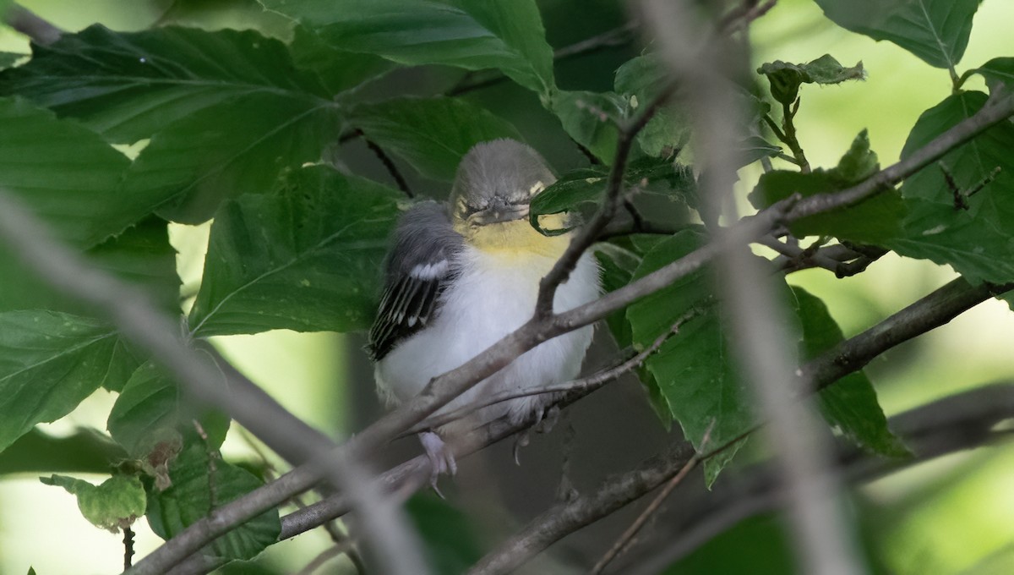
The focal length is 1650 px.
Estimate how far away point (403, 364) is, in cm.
55.4
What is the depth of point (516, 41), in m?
0.417
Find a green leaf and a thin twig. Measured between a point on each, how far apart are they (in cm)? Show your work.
Green leaf: pixel (691, 357), depth ~ 40.4 cm
Thin twig: pixel (575, 383), depth ~ 40.2 cm
Offset in the image plane ~ 2.9 cm
Depth offset = 40.4 - 40.2 = 0.2 cm
Straight-line distance = sqrt(offset in the image plane**2 + depth offset**2) = sqrt(2.9**2 + 0.2**2) = 2.9 cm
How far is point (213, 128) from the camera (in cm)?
46.0
